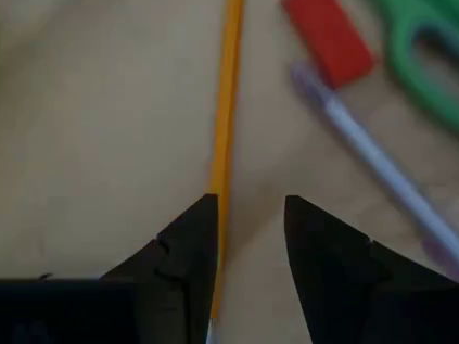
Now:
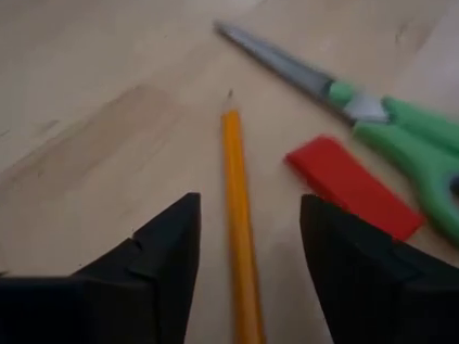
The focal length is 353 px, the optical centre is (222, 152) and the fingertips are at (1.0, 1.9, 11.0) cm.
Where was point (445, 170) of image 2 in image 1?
[415, 20]
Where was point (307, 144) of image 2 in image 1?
out of view
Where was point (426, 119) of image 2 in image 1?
out of view
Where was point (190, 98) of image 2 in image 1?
out of view
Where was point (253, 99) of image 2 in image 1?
out of view
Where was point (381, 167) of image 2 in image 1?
[363, 11]
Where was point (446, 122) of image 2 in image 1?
out of view
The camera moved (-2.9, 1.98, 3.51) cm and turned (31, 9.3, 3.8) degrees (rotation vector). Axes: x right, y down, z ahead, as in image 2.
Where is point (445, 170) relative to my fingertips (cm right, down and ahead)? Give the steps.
In image 1: (415, 20)
Lens distortion: small
With the camera's turn undone = (415, 20) rotated by (-31, -9.3, -3.8) degrees = (336, 210)
Parallax in x = 336 − 445 = -109 px
Pixels from centre = 336 − 222 = 114 px
Depth = (focal length × move right − pixels from centre × move ahead) / parallax = (353 × (-2.9) − 114 × 3.51) / (-109) = (-1023.7 − 400.14) / (-109) = -1423.84 / (-109) = 13.1 cm
Right of the camera = (x − centre x) × depth / focal length = (445 − 222) × 13.1 / 353 = 8.3 cm
Down from the camera = (y − centre y) × depth / focal length = (170 − 152) × 13.1 / 353 = 0.7 cm
Offset = (right, down, depth) − fingertips = (8.3, 0.7, 13.1) − (1.0, 1.9, 11.0) = (7.3, -1.2, 2.1) cm
Between the fingers? no
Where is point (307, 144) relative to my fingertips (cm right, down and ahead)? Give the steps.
In image 1: out of view, so can't triangulate
Depth ≈ 14.1 cm
Right of the camera = (x − centre x) × depth / focal length = (307 − 222) × 14.1 / 353 = 3.4 cm
Down from the camera = (y − centre y) × depth / focal length = (144 − 152) × 14.1 / 353 = -0.3 cm
Offset = (right, down, depth) − fingertips = (3.4, -0.3, 14.1) − (1.0, 1.9, 11.0) = (2.4, -2.2, 3.1) cm
Between the fingers? no
